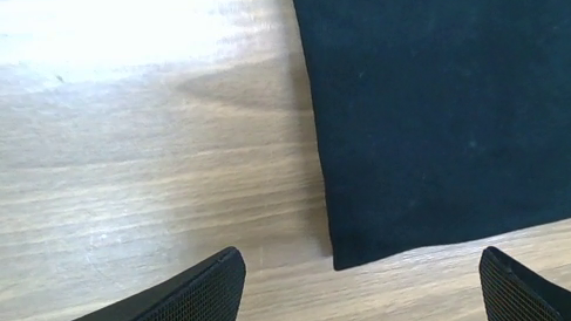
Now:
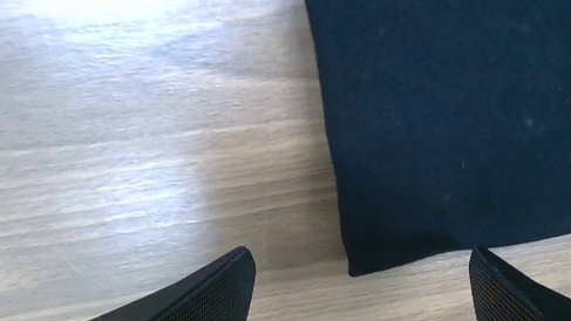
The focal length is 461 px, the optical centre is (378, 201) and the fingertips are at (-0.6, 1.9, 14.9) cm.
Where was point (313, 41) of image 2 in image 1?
[309, 81]
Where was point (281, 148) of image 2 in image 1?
[278, 165]
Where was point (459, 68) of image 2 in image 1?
[419, 102]
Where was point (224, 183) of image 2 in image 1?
[230, 194]
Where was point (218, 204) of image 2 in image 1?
[223, 212]
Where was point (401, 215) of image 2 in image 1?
[376, 219]
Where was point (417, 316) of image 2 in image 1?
[389, 308]
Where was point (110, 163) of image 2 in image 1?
[135, 178]
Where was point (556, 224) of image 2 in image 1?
[497, 225]
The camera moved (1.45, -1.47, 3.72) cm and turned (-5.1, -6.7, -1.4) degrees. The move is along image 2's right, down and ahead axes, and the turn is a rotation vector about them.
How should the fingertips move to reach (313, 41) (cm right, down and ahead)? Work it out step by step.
Same point in image 1: (309, 81)
Lens distortion: small
Without the rotation = (309, 81) rotated by (5.1, 6.7, 1.4) degrees = (366, 36)
Disparity in x = 366 − 313 = 53 px
Pixels from centre = 366 − 378 = -12 px
Depth = (focal length × move right − pixels from centre × move ahead) / disparity = (461 × 1.45 − (-12) × 3.72) / 53 = (668.45 − (-44.64)) / 53 = 713.09 / 53 = 13.5 cm
Right of the camera = (x − centre x) × depth / focal length = (313 − 378) × 13.5 / 461 = -1.9 cm
Down from the camera = (y − centre y) × depth / focal length = (41 − 201) × 13.5 / 461 = -4.7 cm
Offset = (right, down, depth) − fingertips = (-1.9, -4.7, 13.5) − (-0.6, 1.9, 14.9) = (-1.3, -6.6, -1.4) cm
Would the fingertips close on that exact spot? no
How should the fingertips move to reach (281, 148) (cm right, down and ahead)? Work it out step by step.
Same point in image 1: (278, 165)
Lens distortion: small
Without the rotation = (278, 165) rotated by (5.1, 6.7, 1.4) degrees = (334, 123)
Disparity in x = 334 − 281 = 53 px
Pixels from centre = 334 − 378 = -44 px
Depth = (focal length × move right − pixels from centre × move ahead) / disparity = (461 × 1.45 − (-44) × 3.72) / 53 = (668.45 − (-163.68)) / 53 = 832.13 / 53 = 15.7 cm
Right of the camera = (x − centre x) × depth / focal length = (281 − 378) × 15.7 / 461 = -3.3 cm
Down from the camera = (y − centre y) × depth / focal length = (148 − 201) × 15.7 / 461 = -1.8 cm
Offset = (right, down, depth) − fingertips = (-3.3, -1.8, 15.7) − (-0.6, 1.9, 14.9) = (-2.7, -3.7, 0.8) cm
Would the fingertips close on that exact spot? no
